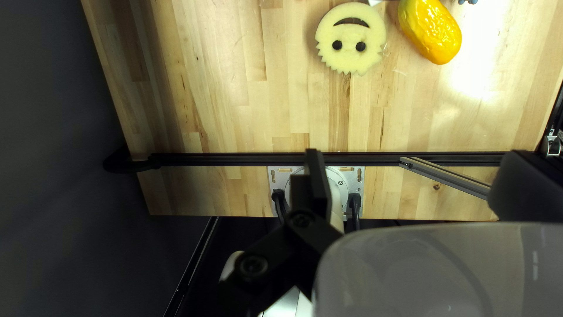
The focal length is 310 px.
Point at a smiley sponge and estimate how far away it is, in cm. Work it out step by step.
Position in the image: (350, 29)
Edges: (315, 34), (385, 41)
Size in the image = sqrt((385 - 315)^2 + (41 - 34)^2) = 70 px
Physical size ≈ 10.1 cm
Depth = focal length * physical size / size in the image = 310 * 10.1 / 70 = 44.7 cm
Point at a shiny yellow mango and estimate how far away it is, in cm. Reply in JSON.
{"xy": [429, 24], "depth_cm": 42.8}
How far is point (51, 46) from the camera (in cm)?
49.1
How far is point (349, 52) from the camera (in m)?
0.47
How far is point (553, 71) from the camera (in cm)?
48.0
